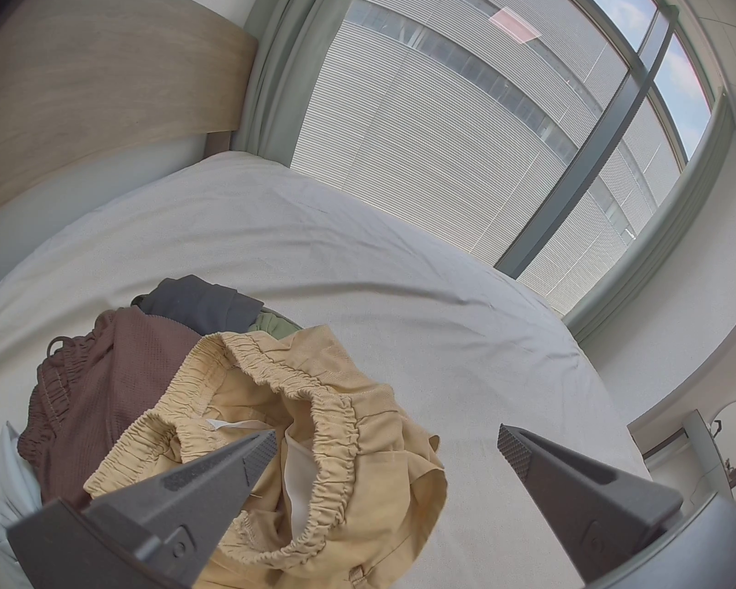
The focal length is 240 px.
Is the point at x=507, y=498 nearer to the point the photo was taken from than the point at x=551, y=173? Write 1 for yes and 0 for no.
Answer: 1
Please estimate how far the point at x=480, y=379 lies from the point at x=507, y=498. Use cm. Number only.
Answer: 23.1
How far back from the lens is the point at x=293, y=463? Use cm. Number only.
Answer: 14.1
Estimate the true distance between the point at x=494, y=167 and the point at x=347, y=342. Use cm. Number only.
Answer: 122.2
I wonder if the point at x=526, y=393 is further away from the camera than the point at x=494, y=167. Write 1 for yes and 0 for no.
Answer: 0
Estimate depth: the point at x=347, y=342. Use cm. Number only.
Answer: 36.5
